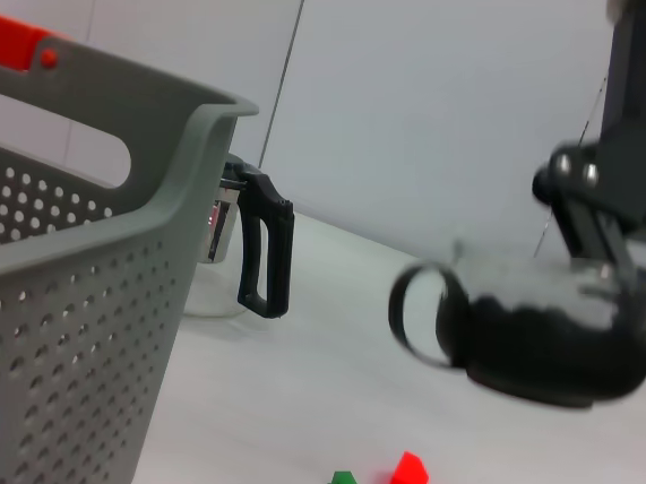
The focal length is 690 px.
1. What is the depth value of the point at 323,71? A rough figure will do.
89cm
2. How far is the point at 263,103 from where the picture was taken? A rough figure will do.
91cm
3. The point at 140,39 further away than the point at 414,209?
no
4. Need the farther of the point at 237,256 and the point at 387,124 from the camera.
the point at 387,124
